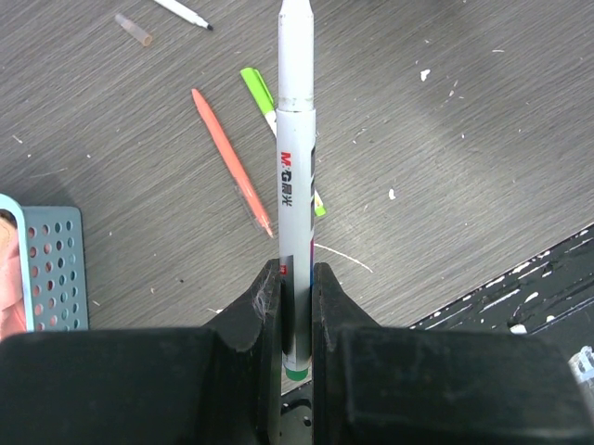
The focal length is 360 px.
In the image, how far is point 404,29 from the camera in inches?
12.14

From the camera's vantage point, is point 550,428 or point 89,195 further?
point 89,195

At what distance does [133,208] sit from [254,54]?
6.92 inches

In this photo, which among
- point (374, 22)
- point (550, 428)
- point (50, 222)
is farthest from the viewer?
point (374, 22)

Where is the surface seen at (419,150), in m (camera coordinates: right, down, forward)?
(0.107, -0.065, 0.319)

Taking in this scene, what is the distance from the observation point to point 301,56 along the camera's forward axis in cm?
9.0

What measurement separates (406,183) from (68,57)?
1.050ft

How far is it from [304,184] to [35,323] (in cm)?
26.4

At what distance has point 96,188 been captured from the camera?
0.331 meters

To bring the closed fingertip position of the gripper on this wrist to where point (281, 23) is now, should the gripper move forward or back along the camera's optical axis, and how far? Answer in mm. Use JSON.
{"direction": "back", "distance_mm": 61}

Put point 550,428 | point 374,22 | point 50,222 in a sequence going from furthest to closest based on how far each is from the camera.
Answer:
point 374,22 → point 50,222 → point 550,428

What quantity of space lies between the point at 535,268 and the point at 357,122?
209mm

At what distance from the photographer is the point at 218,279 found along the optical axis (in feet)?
1.108

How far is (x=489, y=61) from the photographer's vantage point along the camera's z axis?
0.309 m

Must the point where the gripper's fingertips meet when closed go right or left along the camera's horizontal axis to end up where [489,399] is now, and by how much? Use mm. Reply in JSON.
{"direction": "right", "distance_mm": 19}

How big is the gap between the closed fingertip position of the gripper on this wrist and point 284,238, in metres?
0.039

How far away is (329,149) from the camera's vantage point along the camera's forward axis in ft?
1.055

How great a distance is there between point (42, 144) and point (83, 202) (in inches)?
2.53

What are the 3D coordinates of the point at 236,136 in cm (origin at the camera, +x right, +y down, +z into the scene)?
(-5.4, -7.7, 32.2)

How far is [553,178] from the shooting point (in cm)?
31.9

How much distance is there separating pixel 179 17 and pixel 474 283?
0.353 m

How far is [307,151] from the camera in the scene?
0.328 feet

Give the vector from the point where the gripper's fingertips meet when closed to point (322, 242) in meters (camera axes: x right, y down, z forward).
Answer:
(0.025, 0.000, 0.181)

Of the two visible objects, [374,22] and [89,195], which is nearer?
[374,22]

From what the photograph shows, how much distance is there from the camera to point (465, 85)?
12.29 inches

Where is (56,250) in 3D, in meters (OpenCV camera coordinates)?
(-0.196, 0.022, 0.293)

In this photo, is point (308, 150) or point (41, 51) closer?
point (308, 150)
